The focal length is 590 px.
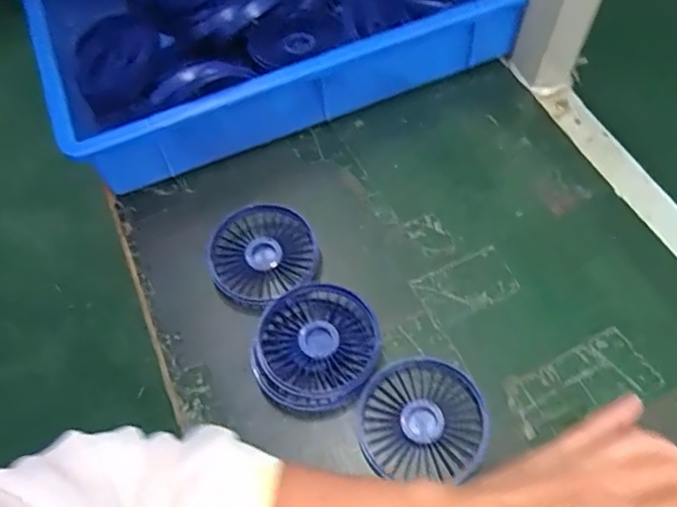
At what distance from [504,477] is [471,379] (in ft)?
0.34

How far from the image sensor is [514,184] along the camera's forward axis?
19.89 inches

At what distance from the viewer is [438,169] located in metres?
0.52

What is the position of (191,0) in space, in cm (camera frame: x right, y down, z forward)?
(-14.4, -24.8, 58.1)

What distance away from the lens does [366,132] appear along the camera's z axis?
55.2 centimetres

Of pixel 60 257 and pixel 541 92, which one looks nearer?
pixel 541 92

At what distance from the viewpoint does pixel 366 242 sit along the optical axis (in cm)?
48.6

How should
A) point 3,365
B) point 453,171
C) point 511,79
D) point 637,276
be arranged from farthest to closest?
point 3,365
point 511,79
point 453,171
point 637,276

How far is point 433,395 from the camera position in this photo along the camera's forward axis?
0.41 metres

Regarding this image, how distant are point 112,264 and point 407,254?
97.4 centimetres

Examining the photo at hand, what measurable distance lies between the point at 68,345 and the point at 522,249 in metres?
1.08

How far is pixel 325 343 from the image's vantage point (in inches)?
16.99

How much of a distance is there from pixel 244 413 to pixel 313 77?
0.27m

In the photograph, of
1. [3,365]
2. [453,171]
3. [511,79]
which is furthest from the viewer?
[3,365]

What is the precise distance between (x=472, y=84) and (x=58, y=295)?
3.396ft

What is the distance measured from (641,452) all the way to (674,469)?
17mm

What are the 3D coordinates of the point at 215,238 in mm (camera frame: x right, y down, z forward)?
(-102, -12, 491)

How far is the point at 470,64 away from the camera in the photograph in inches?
22.21

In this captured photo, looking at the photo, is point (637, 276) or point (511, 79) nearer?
point (637, 276)

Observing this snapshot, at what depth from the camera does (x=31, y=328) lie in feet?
4.09

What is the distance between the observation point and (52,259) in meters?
1.30

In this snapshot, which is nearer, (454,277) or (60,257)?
(454,277)

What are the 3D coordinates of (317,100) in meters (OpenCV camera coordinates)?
(-0.019, -0.133, 0.515)
